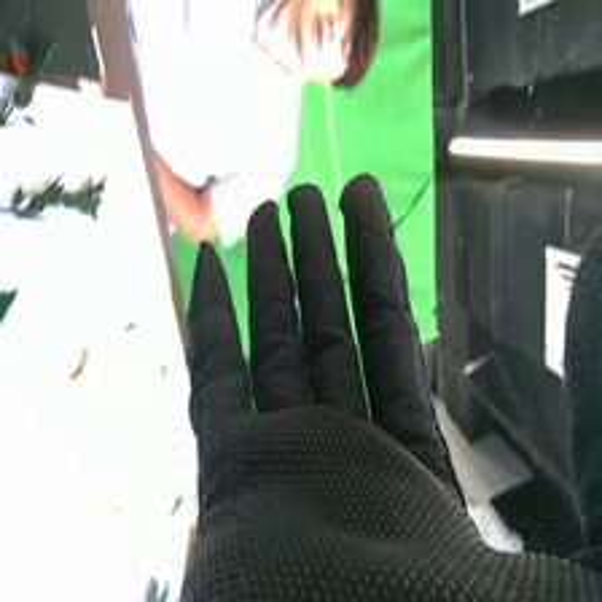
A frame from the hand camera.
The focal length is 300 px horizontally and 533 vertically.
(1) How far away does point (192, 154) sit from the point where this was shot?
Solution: Approximately 804 mm
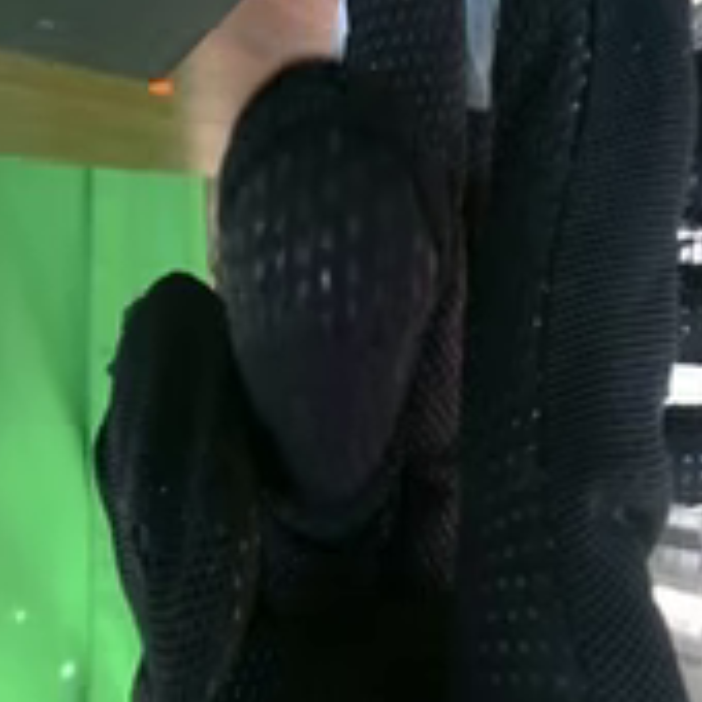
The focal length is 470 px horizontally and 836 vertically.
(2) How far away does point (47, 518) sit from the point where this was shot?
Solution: Approximately 1003 mm
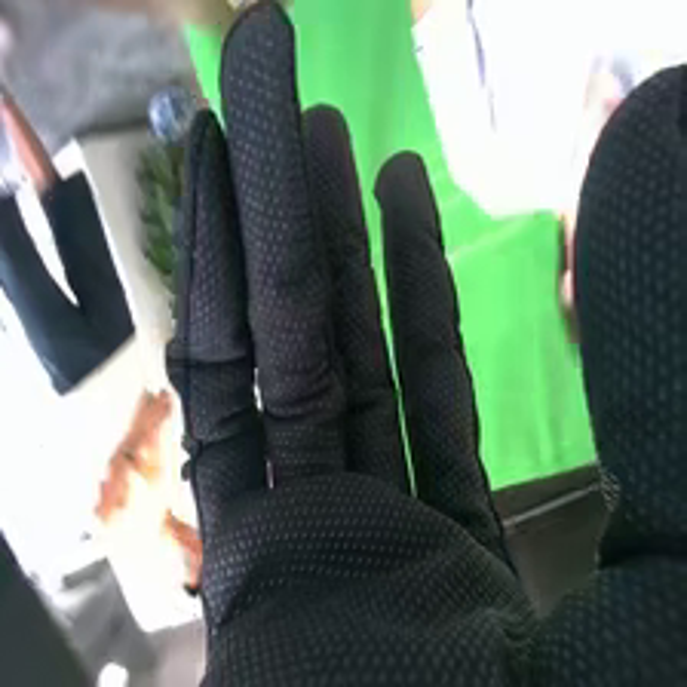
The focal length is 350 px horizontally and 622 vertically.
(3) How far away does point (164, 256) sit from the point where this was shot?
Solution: Approximately 2102 mm
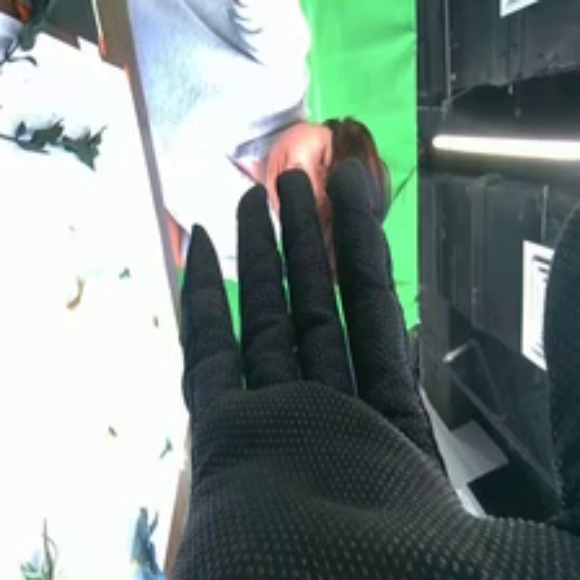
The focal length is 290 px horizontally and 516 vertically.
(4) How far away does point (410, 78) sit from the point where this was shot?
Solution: Approximately 1361 mm
